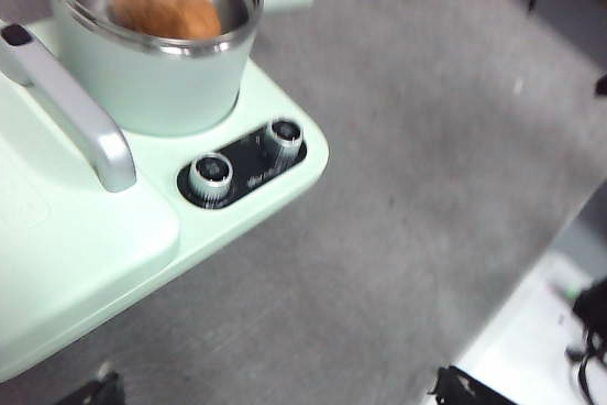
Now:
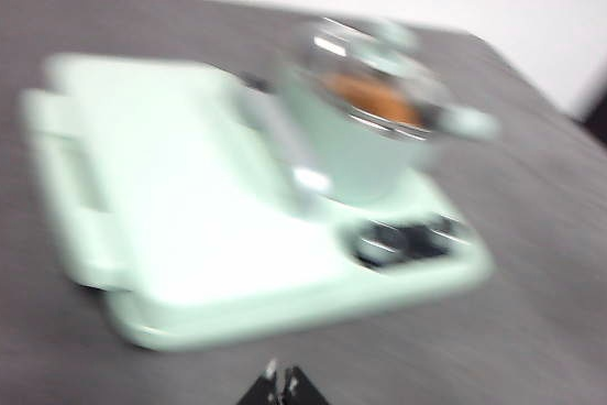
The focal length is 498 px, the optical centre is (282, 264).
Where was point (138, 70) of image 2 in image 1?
out of view
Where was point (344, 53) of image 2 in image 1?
out of view
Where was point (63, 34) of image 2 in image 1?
out of view
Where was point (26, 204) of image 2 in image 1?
out of view
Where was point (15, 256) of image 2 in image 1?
out of view
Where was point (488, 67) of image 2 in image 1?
out of view
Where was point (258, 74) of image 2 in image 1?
out of view
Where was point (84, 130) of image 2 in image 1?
out of view
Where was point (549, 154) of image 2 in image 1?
out of view
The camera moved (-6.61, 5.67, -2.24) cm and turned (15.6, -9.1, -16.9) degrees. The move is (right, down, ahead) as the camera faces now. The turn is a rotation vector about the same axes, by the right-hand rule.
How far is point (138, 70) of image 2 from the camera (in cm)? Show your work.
Same point in image 1: out of view, so can't triangulate
Depth ≈ 43.2 cm
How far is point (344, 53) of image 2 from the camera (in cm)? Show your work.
Same point in image 1: out of view, so can't triangulate
Depth ≈ 49.2 cm
